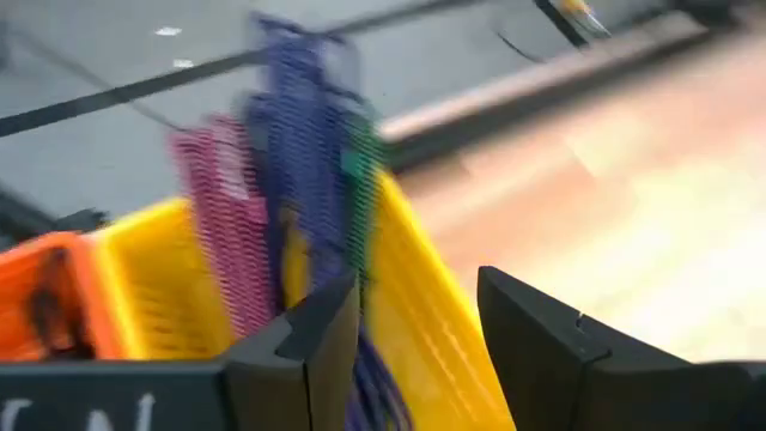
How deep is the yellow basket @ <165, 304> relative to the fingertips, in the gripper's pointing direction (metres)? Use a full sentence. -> Projected onto the approach axis, the distance from the fingertips to the yellow basket @ <165, 304> comes to 0.045 metres.
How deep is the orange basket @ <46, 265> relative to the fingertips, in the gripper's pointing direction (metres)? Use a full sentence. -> Projected onto the approach axis, the distance from the fingertips to the orange basket @ <46, 265> comes to 0.030 metres.
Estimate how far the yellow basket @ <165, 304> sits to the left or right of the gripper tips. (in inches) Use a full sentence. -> The off-center distance of the yellow basket @ <165, 304> from the gripper centerline is 4.1 inches left.
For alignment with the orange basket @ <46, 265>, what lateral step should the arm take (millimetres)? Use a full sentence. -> The arm's lateral step to align the jaws with the orange basket @ <46, 265> is 135 millimetres left.
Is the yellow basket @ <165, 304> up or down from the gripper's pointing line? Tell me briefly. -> The gripper should go down.
